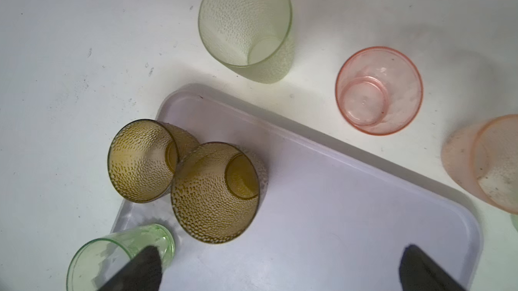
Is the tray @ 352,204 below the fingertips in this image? no
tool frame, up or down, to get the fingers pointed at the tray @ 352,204 down
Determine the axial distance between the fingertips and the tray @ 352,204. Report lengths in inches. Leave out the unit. 6.1
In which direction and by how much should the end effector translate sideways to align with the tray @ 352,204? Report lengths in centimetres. right by 7.9
